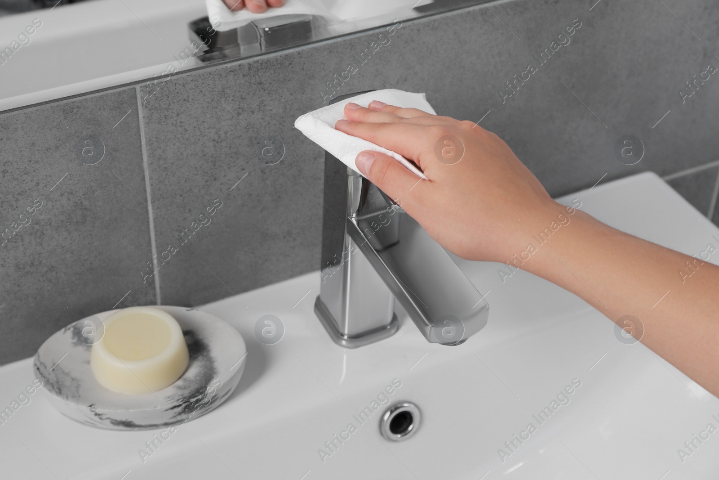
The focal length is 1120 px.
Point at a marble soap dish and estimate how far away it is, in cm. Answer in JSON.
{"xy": [144, 407], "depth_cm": 69.0}
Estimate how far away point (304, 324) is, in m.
0.805
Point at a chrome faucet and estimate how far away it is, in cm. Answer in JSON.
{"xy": [385, 269], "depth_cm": 68.8}
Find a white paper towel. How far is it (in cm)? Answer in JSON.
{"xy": [349, 143], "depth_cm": 64.0}
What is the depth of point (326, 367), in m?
0.770
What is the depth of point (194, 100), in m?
0.705
